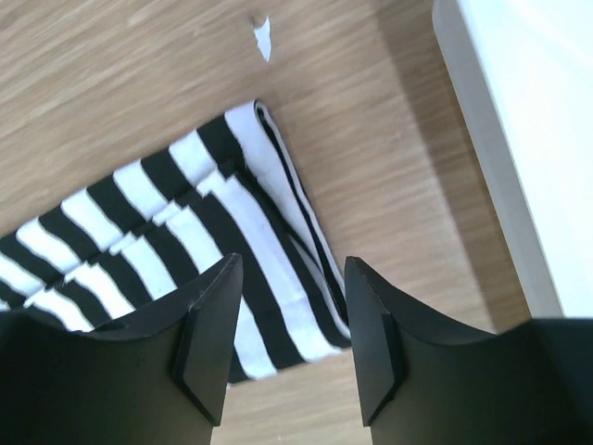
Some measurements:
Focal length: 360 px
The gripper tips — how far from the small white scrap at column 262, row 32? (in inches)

Roughly 4.8 inches.

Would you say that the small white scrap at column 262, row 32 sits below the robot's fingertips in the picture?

No.

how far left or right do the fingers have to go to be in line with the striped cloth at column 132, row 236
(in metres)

Something like 0.099 metres left.

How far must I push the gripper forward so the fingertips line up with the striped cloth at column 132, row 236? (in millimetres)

The striped cloth at column 132, row 236: 54 millimetres.

